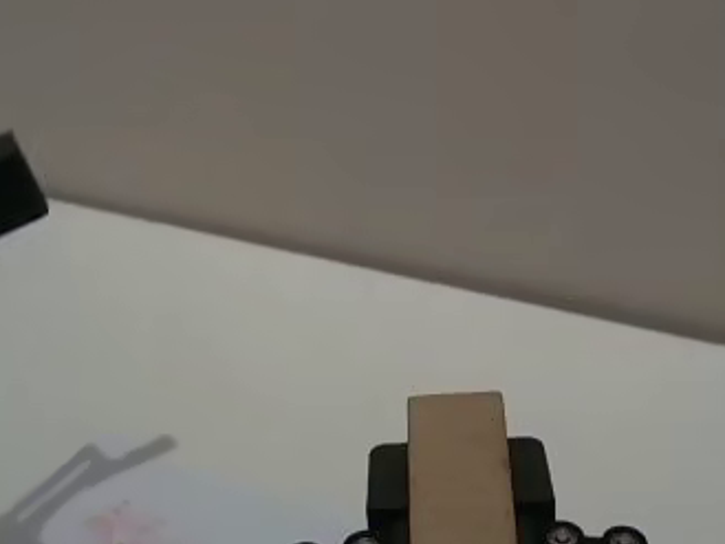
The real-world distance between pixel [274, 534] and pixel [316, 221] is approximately 177 mm.
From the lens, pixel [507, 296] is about 417 mm away.
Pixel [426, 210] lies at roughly 412 mm from the camera.
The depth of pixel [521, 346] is 378 mm.
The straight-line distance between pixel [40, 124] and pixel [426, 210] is 249 mm.
